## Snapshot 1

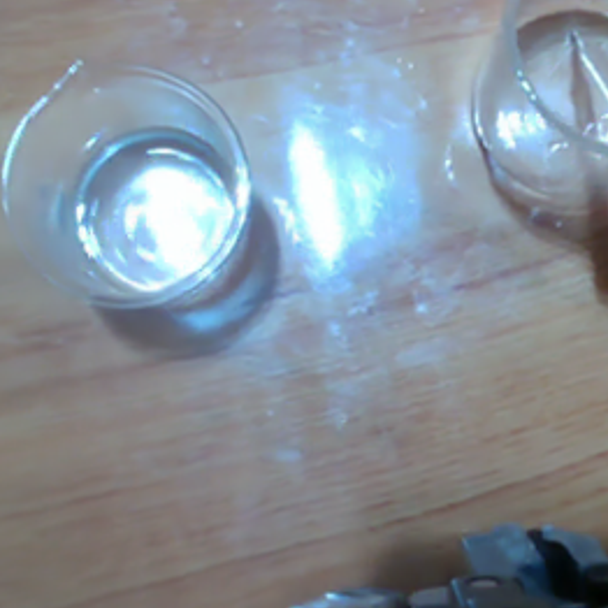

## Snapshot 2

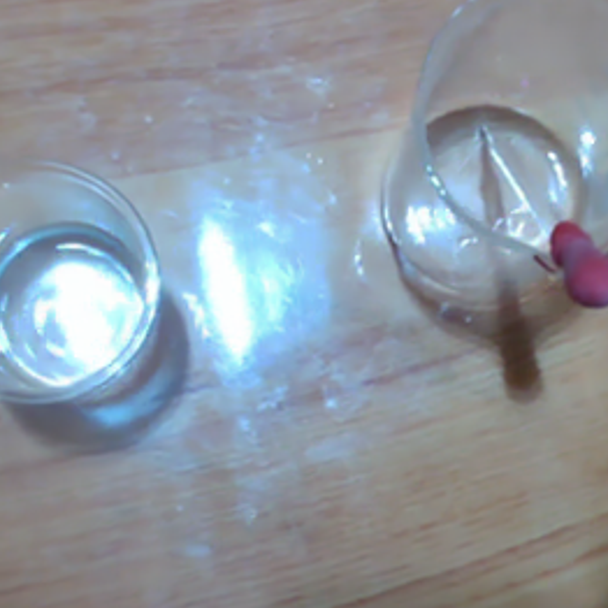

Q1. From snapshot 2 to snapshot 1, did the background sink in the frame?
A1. no

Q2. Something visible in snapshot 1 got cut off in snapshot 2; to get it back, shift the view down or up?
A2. down

